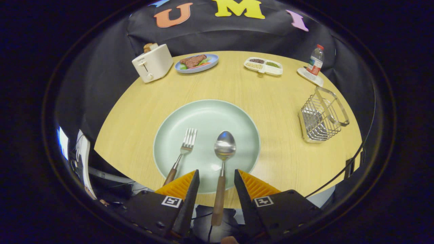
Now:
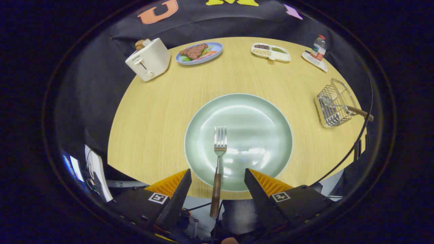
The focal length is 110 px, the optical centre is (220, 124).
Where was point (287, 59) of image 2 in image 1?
[278, 73]
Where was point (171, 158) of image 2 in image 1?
[144, 151]
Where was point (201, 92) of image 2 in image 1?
[186, 97]
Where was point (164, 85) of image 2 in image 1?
[159, 89]
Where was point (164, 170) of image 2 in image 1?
[136, 160]
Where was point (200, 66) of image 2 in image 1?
[193, 75]
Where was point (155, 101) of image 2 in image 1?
[147, 101]
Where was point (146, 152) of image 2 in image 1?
[127, 143]
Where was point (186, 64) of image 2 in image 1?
[182, 72]
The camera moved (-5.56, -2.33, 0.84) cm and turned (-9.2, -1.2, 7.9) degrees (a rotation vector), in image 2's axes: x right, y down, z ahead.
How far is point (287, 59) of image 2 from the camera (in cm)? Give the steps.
Match in image 1: (278, 73)
Lens distortion: too large to triangulate
Depth by eye ~ 27.1 cm
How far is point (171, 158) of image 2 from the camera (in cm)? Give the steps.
Match in image 1: (144, 151)
Lens distortion: too large to triangulate
Depth by eye ~ 20.5 cm
